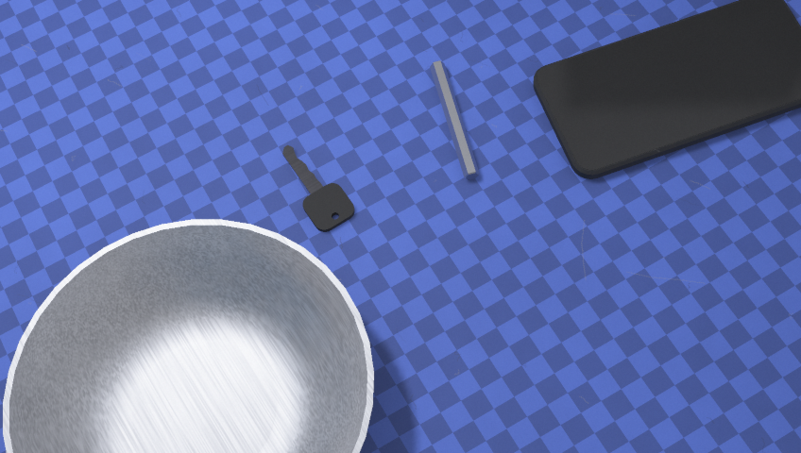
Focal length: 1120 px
Operator: Is the key at pixel column 320, row 196 less than 0.8 meters away from where the picture was taken? Yes or no?
Robot: yes
Operator: Roughly how far is pixel column 213, row 377 from the key at pixel column 320, row 196 in the actual scene? [m]
Robot: roughly 0.112 meters
Operator: How far back from the lens is pixel column 758, row 87? [m]
Robot: roughly 0.606 meters
Operator: Give me the depth of pixel column 435, row 192. [m]
Robot: roughly 0.600 meters
Operator: What's the 3D distance pixel column 435, row 192 to pixel column 221, row 362? [m]
Robot: roughly 0.144 meters
Operator: From the camera, how far is pixel column 354, row 334? [m]
Robot: roughly 0.531 meters
